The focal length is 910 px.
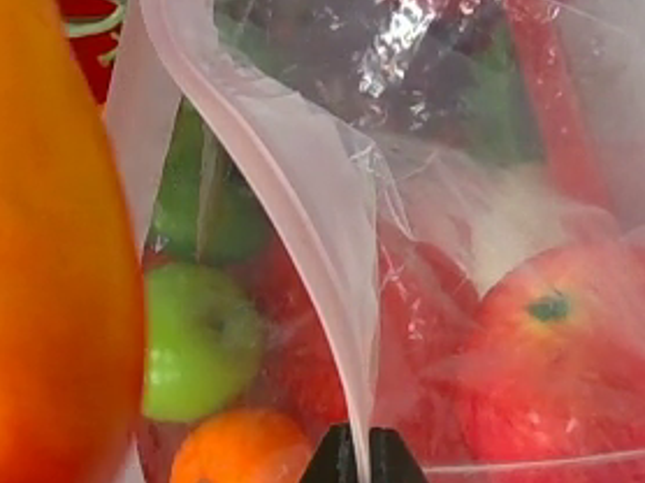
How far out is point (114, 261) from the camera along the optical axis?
0.148 m

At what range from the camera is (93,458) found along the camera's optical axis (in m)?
0.151

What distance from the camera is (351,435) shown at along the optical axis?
0.445 feet

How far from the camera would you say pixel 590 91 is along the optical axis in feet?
1.127

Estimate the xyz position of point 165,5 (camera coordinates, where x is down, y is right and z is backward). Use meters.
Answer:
(-0.045, -0.030, -0.181)

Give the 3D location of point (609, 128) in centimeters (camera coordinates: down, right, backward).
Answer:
(-4.3, 10.9, -34.5)

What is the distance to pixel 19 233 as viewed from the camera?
137 mm

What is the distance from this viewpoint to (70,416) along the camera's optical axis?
145mm

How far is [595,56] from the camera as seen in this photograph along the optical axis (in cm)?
34.6

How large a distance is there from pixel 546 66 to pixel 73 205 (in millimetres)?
230

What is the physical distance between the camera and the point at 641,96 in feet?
1.156

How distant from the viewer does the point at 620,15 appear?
0.356m

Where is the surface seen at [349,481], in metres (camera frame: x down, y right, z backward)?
(0.031, 0.003, -0.116)
